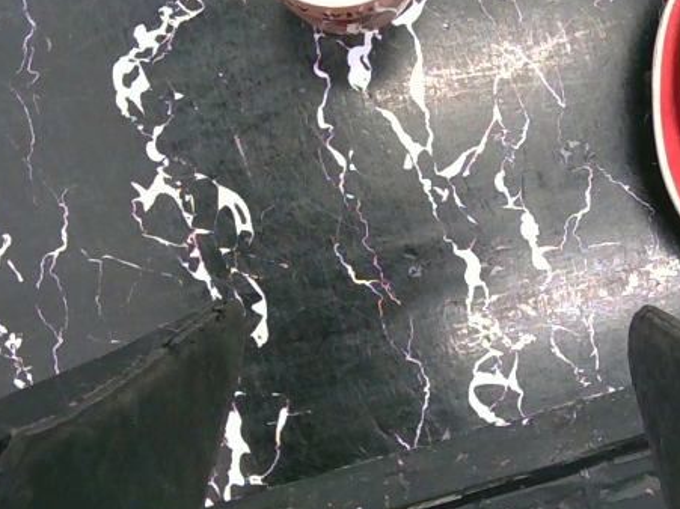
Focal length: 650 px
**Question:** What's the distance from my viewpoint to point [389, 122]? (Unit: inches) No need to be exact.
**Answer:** ~12 in.

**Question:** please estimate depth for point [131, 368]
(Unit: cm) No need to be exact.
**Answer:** ~11 cm.

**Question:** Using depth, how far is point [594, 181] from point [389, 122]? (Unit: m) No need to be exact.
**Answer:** ~0.10 m.

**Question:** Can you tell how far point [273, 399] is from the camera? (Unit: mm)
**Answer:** ~326 mm.

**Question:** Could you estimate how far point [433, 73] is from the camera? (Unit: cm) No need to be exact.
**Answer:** ~30 cm.

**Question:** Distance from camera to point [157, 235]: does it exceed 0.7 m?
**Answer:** No.

